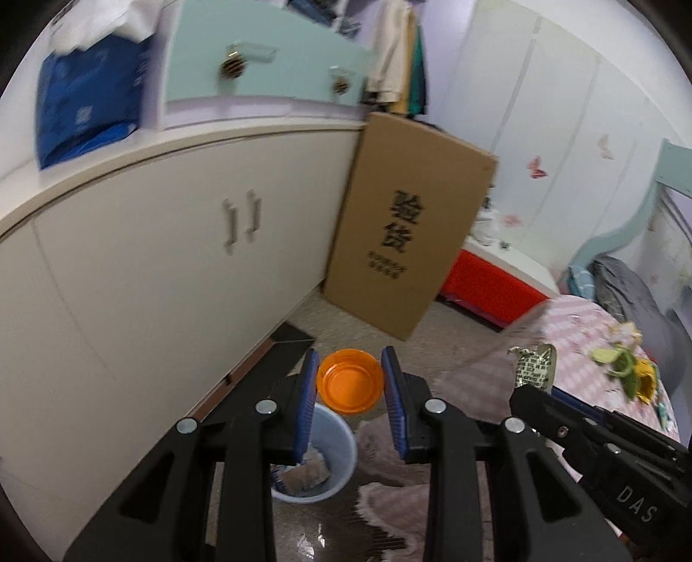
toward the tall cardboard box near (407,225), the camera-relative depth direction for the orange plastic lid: farther
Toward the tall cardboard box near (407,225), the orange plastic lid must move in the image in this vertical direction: up.
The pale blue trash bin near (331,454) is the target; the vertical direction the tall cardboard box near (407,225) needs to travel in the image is down.
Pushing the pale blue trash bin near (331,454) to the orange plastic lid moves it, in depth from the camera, closer
